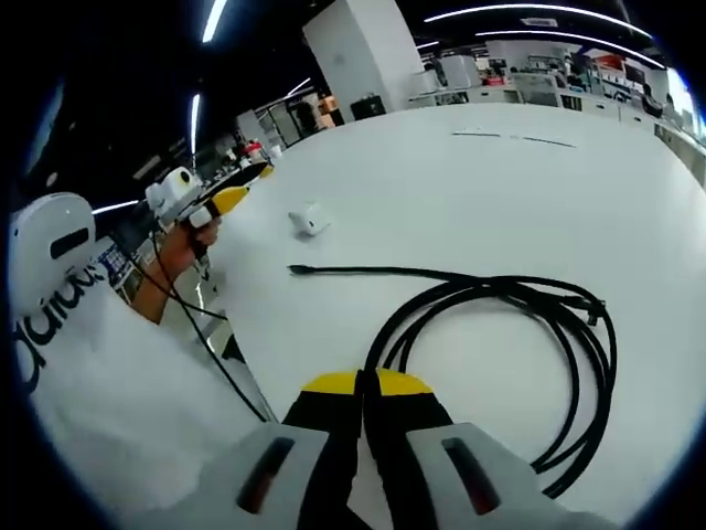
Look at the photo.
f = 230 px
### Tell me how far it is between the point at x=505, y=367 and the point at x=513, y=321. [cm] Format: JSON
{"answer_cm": 3.2}

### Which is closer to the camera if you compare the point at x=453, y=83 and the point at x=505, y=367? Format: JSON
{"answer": "point at x=505, y=367"}

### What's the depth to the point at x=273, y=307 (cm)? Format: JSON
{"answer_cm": 22.9}

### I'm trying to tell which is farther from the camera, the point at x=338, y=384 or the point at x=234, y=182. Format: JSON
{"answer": "point at x=234, y=182"}

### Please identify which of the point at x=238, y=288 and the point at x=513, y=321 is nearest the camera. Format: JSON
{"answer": "point at x=513, y=321"}

